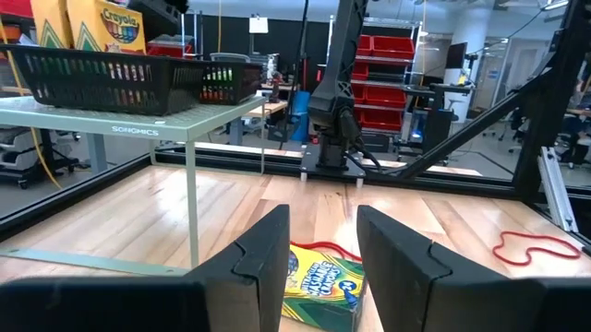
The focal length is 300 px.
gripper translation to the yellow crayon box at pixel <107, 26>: Left 19.4 cm, then up 8.7 cm, then forward 21.6 cm
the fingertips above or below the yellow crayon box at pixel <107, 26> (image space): Below
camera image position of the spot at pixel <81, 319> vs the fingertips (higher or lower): Lower
